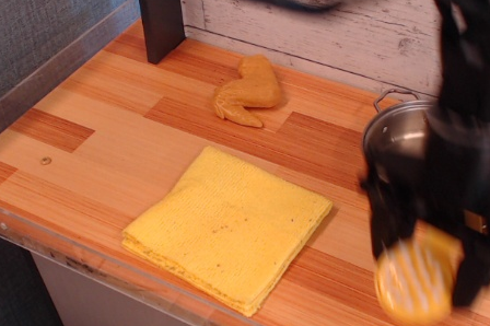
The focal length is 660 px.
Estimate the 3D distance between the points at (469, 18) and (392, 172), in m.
0.09
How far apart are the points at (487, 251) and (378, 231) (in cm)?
6.2
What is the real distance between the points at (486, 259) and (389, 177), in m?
0.07
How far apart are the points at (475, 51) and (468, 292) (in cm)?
12.6
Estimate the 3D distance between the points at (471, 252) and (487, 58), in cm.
9.8
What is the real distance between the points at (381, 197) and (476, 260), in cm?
5.7
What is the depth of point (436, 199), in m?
0.32
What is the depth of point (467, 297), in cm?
33.5
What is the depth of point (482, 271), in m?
0.32
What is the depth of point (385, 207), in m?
0.34
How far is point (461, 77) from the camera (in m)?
0.28
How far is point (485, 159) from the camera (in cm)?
29.6
